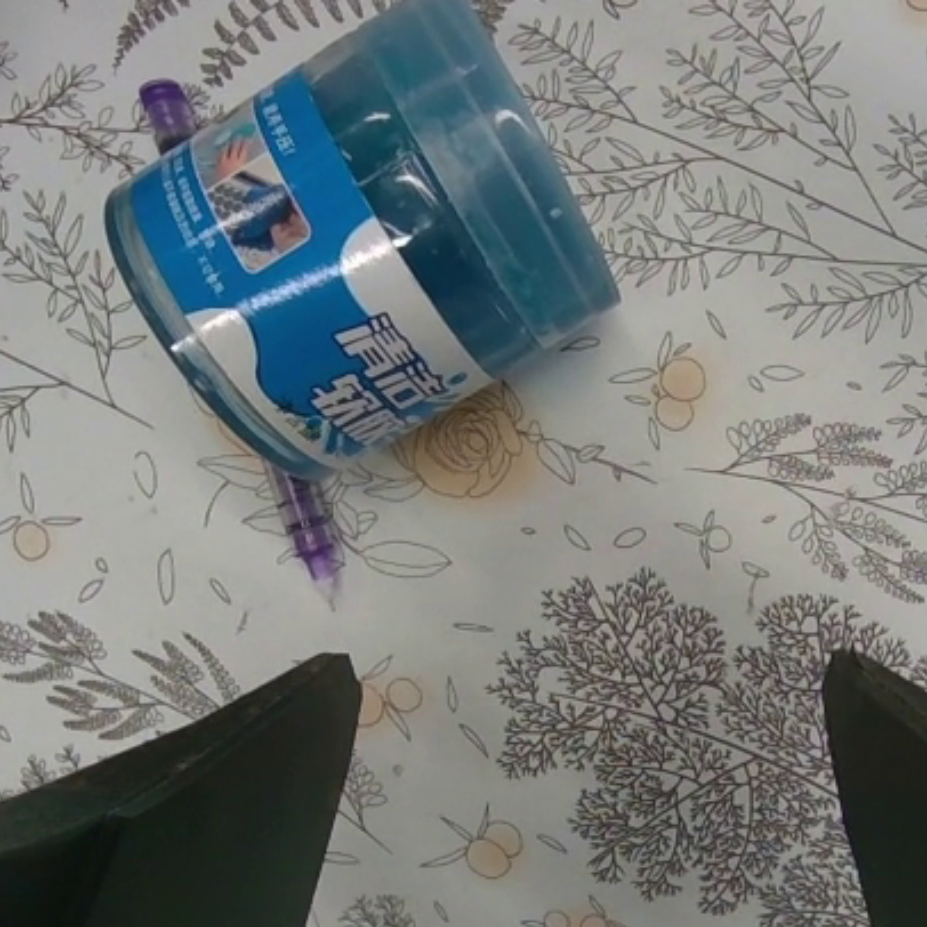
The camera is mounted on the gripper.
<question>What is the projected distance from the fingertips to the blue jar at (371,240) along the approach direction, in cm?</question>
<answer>4.7 centimetres</answer>
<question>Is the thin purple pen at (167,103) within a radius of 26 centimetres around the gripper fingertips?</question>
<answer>Yes</answer>
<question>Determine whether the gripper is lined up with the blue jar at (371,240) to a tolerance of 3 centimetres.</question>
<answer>No</answer>
